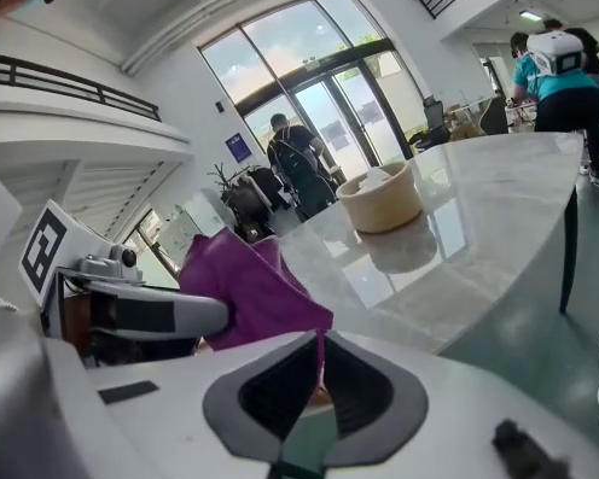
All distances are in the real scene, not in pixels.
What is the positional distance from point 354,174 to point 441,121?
1865 millimetres

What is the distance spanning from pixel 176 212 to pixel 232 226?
1052mm

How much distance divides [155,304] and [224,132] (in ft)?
11.957

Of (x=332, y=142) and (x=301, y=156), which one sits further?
(x=332, y=142)

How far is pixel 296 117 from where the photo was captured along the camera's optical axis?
3.129 meters

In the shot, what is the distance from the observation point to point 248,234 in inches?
107.81

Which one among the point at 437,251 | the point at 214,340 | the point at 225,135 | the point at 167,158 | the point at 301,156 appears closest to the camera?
the point at 214,340

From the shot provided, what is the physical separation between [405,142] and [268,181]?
286.8 centimetres

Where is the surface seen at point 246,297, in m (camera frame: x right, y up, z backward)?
(-0.038, -0.041, -0.125)

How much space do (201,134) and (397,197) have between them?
375.9cm

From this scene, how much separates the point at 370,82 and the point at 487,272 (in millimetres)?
4352

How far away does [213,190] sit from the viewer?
10.441 ft

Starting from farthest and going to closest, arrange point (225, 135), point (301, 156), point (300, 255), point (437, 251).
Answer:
point (225, 135) → point (301, 156) → point (300, 255) → point (437, 251)

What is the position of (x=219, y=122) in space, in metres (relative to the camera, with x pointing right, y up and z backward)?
(-1.472, 2.078, -2.859)

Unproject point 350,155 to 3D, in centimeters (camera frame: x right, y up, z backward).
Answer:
(99.0, 168.7, -333.6)

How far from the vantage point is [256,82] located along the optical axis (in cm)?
286.3

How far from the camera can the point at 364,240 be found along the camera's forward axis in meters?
0.351

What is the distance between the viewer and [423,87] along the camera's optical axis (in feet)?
8.650

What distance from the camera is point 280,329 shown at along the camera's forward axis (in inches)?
4.55

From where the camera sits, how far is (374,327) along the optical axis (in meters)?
0.177

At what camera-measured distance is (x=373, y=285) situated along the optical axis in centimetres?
23.2

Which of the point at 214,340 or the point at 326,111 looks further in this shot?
the point at 326,111

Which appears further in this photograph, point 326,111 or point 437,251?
point 326,111
